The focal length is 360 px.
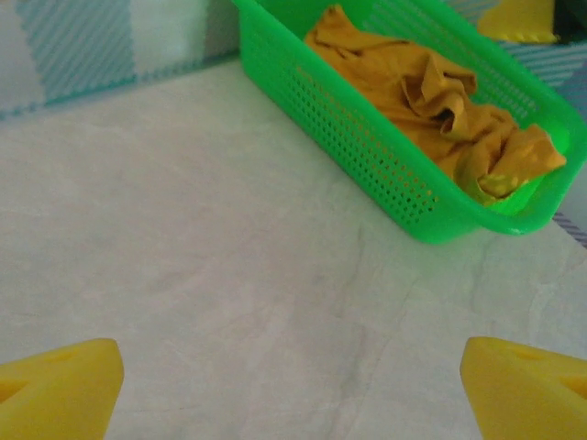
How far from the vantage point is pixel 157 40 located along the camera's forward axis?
361mm

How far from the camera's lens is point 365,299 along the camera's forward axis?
0.304 metres

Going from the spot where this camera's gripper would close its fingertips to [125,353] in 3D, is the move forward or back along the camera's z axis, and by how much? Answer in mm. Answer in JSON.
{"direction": "forward", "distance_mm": 137}

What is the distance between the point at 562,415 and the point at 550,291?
393mm

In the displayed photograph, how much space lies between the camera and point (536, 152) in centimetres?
31.9

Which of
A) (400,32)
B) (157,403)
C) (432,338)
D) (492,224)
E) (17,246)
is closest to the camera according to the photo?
(157,403)

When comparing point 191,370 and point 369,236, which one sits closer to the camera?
point 191,370

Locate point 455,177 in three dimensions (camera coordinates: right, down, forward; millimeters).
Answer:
(162, -43, 347)

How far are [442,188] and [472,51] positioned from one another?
0.266 metres

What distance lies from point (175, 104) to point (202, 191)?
108 millimetres

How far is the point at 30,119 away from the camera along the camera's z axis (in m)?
0.304

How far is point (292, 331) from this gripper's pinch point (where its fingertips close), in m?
0.184

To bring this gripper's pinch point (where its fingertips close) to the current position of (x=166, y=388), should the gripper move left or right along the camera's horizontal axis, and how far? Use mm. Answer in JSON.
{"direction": "left", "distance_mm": 78}

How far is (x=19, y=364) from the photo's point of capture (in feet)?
0.247

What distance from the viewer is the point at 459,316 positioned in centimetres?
32.3

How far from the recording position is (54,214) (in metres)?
0.263

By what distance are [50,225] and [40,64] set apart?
5.69 inches

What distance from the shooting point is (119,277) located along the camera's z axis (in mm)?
253

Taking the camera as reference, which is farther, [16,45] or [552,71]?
[552,71]

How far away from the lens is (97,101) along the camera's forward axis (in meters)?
0.336

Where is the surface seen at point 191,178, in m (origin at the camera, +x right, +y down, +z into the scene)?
(-0.085, -0.038, 0.315)

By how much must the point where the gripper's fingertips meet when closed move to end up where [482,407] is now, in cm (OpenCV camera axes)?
(4.6, 0.9, -0.8)

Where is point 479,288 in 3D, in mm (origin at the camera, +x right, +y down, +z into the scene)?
(186, 65, 349)

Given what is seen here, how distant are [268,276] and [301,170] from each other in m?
0.123

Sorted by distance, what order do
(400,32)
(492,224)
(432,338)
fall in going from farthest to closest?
(400,32) → (432,338) → (492,224)

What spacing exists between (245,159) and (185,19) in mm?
164

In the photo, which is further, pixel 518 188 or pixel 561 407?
pixel 518 188
